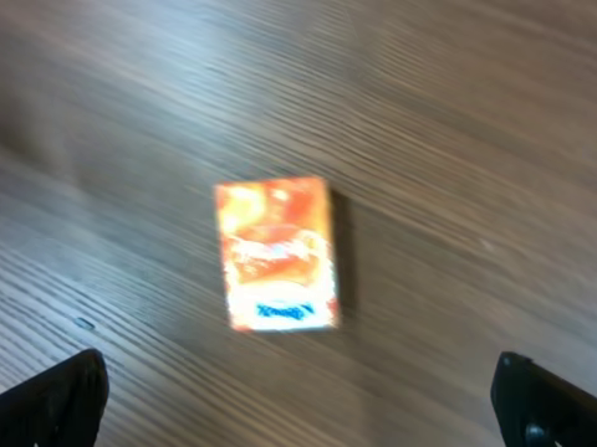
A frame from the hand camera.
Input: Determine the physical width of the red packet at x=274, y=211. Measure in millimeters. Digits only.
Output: 52
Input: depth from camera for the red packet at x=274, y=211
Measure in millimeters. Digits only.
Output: 187
